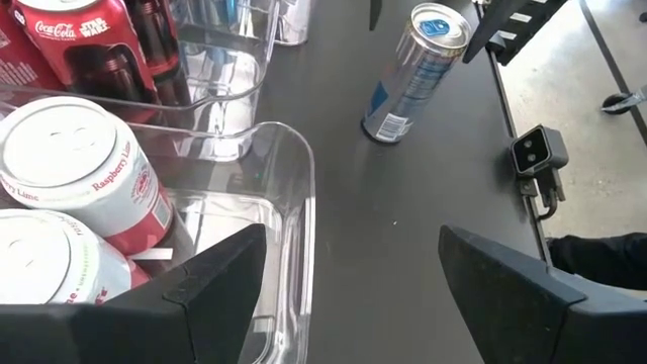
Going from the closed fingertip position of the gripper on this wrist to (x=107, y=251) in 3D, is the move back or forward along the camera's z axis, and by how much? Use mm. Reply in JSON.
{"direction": "forward", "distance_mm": 64}

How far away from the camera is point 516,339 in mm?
73

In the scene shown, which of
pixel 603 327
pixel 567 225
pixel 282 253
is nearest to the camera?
pixel 603 327

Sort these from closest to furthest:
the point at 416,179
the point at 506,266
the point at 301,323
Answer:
the point at 506,266 < the point at 301,323 < the point at 416,179

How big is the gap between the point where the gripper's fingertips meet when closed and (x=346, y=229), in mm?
202

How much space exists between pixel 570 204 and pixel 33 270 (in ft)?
5.692

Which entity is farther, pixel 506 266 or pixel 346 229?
pixel 346 229

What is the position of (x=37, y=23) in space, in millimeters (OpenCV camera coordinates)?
(-183, -103, 207)

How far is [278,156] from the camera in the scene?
1.083 ft

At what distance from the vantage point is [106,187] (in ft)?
0.571

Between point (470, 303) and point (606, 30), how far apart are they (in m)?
2.844

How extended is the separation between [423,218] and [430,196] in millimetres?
28

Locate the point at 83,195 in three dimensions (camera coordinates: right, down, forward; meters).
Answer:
(-0.125, 0.005, 0.167)

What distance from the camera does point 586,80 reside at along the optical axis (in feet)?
5.932

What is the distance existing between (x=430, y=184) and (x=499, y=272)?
0.926ft

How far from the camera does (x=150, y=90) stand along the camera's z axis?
0.294m

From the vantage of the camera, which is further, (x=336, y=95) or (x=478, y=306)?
(x=336, y=95)

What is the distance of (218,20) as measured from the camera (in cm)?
39.7

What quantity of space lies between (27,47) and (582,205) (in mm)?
1794

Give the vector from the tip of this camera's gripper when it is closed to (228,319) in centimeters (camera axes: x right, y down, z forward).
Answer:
(-3.3, 1.3, -3.2)

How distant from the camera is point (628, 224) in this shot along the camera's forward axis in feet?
4.666

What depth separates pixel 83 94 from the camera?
0.255 m

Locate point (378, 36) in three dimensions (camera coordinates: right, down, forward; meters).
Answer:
(0.071, -0.202, 0.444)

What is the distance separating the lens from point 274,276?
278 millimetres

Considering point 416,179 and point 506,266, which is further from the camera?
point 416,179

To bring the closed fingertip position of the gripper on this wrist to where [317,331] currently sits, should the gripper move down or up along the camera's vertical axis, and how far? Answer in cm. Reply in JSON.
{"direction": "down", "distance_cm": 9.9}

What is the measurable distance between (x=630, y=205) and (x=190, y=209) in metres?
1.909
